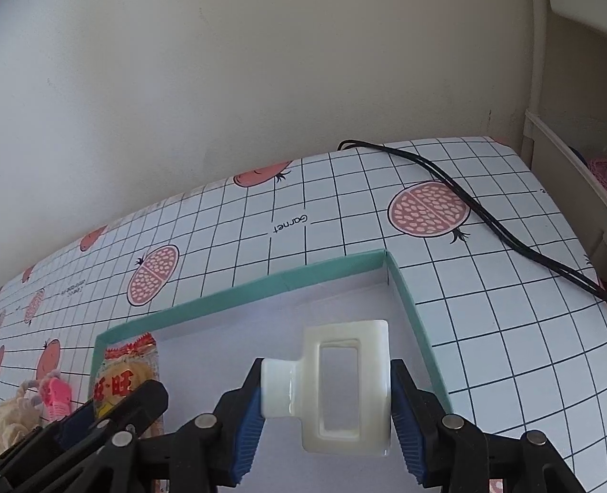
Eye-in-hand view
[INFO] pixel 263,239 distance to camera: 22 centimeters
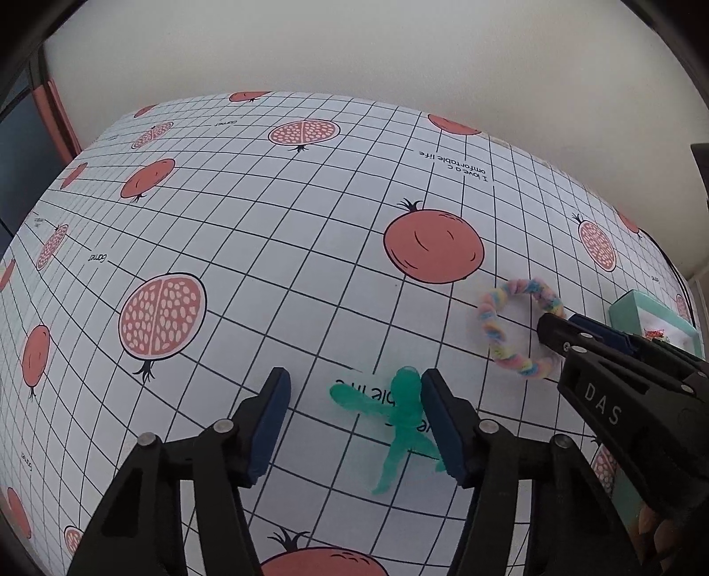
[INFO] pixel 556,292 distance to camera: 15 centimeters
